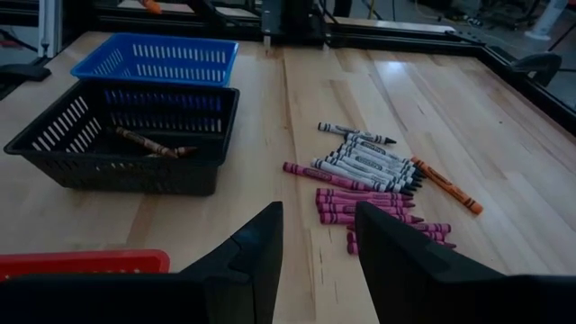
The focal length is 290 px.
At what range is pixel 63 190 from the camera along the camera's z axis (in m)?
0.246

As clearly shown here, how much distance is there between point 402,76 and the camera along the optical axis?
0.479 metres

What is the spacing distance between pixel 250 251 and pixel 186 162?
16.9 centimetres

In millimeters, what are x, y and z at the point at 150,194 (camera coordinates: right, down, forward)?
(-121, 27, 252)

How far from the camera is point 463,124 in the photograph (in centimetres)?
39.0

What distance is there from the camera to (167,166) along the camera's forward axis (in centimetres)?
22.1

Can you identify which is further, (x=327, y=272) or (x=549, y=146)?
(x=549, y=146)

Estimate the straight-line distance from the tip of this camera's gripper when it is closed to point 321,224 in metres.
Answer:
0.143

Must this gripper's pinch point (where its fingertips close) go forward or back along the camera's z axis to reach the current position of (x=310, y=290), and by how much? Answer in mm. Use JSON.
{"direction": "forward", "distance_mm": 95}

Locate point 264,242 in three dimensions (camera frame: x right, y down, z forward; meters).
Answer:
(-0.007, 0.020, 0.072)

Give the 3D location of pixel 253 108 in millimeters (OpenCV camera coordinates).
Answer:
(-47, -69, 367)

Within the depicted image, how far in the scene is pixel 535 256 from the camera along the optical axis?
0.803 feet

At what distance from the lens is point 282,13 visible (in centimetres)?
53.5

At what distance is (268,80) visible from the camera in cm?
42.3

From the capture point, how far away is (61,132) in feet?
0.816

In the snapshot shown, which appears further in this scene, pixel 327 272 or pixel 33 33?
pixel 33 33

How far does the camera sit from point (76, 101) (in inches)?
10.52

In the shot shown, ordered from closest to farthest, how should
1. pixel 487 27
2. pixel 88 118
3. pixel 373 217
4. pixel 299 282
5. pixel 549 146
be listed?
pixel 373 217
pixel 299 282
pixel 88 118
pixel 549 146
pixel 487 27

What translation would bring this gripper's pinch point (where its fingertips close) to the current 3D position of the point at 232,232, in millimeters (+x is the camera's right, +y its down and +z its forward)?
(-57, 37, 124)

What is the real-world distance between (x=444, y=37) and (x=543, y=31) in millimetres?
3880

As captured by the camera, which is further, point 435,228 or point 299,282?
point 435,228

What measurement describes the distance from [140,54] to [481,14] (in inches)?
179.37

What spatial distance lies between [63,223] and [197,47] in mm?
249

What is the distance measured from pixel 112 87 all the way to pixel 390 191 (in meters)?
0.287

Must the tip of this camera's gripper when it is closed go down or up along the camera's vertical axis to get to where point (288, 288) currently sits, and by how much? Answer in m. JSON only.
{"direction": "down", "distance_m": 0.069}

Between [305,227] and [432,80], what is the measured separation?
1.226ft

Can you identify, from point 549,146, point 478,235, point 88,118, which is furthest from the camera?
point 549,146
